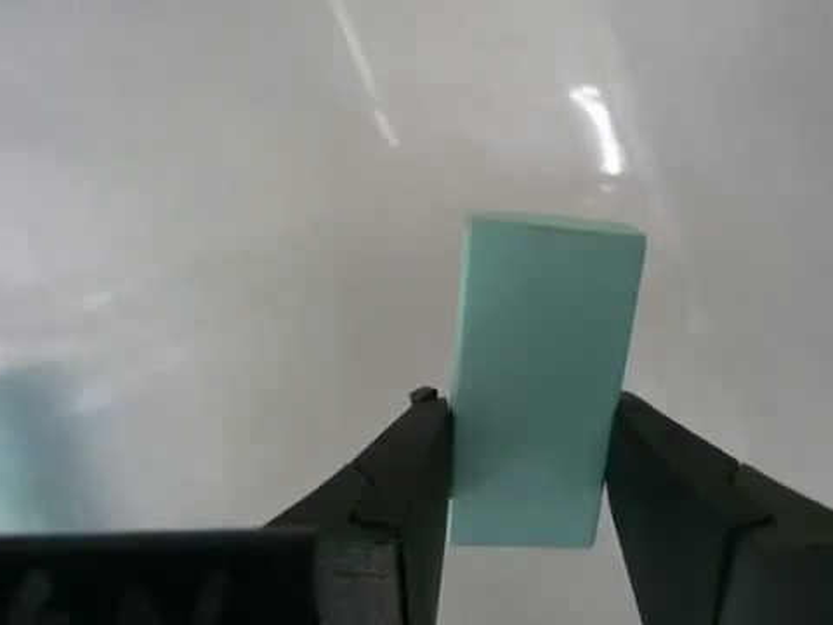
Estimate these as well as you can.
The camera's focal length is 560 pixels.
Prompt: Wider than 1.5 cm? I mean the mint-teal block at x=550, y=271.
Response: Yes.

Prompt: Sanity check: how long is the mint-teal block at x=550, y=271 really? No need to be exact. Reply in plain English.
Response: I'd say 6 cm.

Prompt: I want to know how far the mint-teal block at x=550, y=271 is from the camera. No need to be exact. Reply in plain English.
Response: The depth is 9 cm.

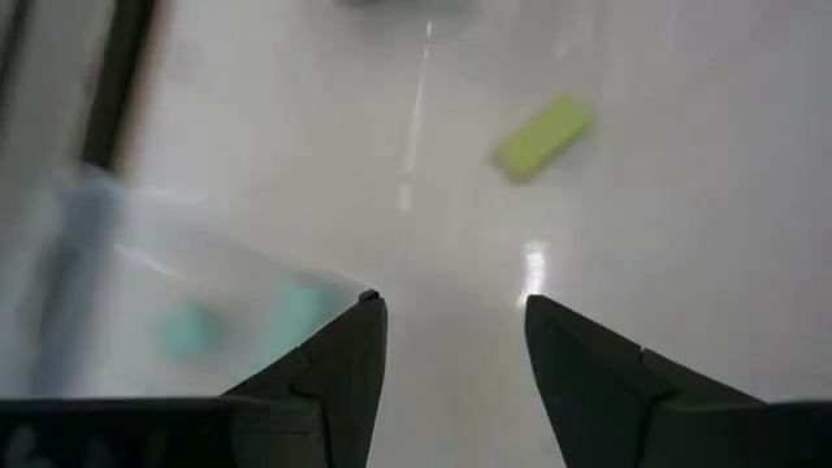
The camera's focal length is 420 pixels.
Prompt: Wider than 7 cm? I mean the yellow-green block at x=547, y=134.
Response: No.

Prompt: Sanity check: how long is the yellow-green block at x=547, y=134 really? No need to be exact. Reply in plain English.
Response: I'd say 7 cm.

Prompt: I want to know how far the yellow-green block at x=547, y=134 is from the camera. No need to be exact. Reply in plain English.
Response: The depth is 28 cm.

